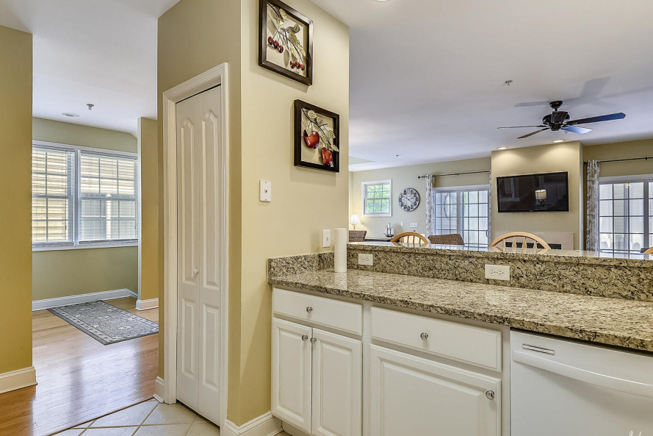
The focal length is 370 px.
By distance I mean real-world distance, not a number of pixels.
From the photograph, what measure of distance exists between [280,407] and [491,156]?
21.0 feet

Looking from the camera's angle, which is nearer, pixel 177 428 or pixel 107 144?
pixel 177 428

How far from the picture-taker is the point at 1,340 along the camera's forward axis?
8.67 feet

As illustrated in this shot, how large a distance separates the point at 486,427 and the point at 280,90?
1837mm

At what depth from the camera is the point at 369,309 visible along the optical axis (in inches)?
63.5

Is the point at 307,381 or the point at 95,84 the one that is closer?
the point at 307,381

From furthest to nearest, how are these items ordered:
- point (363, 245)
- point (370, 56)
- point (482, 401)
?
point (370, 56) → point (363, 245) → point (482, 401)

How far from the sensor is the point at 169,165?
240 cm

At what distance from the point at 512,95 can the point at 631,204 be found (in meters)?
3.84

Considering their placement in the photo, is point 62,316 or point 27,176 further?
point 62,316

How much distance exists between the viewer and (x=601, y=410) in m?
1.08

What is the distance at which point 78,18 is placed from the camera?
8.17ft

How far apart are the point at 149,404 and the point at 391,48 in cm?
300

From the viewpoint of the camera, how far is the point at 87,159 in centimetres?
523

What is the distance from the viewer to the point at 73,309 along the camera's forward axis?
4850mm

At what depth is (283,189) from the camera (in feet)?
6.90

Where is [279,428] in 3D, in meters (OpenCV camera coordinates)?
(-0.26, 1.16, 2.07)

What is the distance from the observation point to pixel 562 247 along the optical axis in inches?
234

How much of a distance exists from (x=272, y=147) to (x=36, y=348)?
3106 millimetres

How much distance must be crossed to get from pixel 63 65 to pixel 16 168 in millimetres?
1086

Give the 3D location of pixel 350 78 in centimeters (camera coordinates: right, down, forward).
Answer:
(23, -132, 351)

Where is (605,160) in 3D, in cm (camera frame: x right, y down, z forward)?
(467, -96, 608)

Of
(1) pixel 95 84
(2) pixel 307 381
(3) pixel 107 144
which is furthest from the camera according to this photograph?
(3) pixel 107 144
